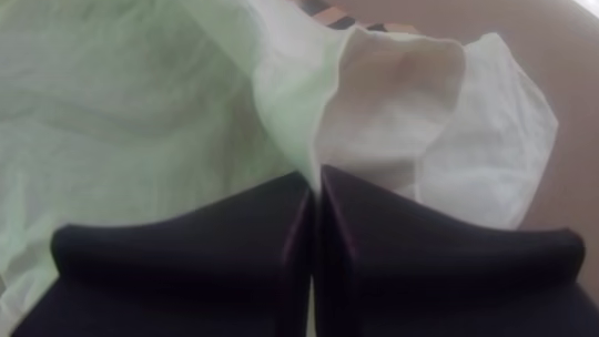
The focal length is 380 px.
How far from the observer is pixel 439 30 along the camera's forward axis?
310 millimetres

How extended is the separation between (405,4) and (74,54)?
1.093 feet

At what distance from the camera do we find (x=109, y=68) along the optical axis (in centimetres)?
31.8

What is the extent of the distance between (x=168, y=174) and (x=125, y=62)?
0.124m

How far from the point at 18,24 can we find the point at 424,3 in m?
0.462

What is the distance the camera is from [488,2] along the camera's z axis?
12.52 inches

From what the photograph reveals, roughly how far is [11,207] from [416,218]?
349 mm

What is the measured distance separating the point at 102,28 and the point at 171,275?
1.245 ft

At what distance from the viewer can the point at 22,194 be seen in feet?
0.911

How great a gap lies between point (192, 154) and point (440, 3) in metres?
0.263

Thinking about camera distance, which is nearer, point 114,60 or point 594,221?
point 594,221

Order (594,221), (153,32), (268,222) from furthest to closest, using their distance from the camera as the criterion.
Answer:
(153,32)
(594,221)
(268,222)

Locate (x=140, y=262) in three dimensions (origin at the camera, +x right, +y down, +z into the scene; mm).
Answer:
(-18, 12, 41)

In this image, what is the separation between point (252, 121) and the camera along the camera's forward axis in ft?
0.952

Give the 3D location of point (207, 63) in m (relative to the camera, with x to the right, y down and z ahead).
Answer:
(-0.079, -0.087, 0.311)

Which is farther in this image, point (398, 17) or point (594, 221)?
point (398, 17)

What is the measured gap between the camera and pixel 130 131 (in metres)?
0.294

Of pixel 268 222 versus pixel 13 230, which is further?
pixel 13 230

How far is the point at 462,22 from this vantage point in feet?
1.023

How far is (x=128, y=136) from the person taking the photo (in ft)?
0.959

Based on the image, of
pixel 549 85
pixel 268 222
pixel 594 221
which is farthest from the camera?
pixel 549 85

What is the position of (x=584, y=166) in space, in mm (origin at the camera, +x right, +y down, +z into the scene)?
(236, 14, 257)

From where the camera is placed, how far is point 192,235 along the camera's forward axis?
0.053m
